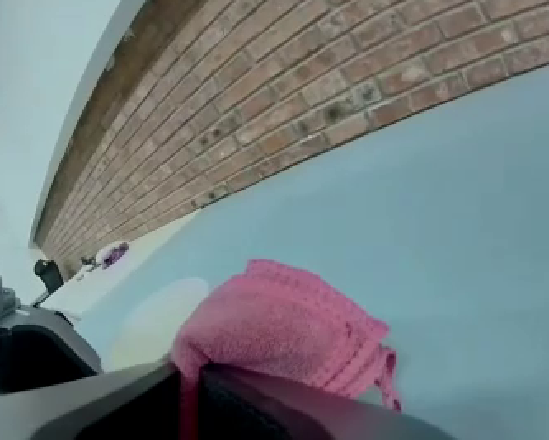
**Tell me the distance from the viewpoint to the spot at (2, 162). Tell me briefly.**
Around 125.7 cm.

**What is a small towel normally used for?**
wiping or drying things

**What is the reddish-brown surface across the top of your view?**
a brick wall

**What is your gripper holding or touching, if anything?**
a pink cloth

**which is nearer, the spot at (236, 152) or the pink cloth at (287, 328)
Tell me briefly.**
The pink cloth at (287, 328) is closer to the camera.

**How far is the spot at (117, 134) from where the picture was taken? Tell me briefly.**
Roughly 91.0 cm.

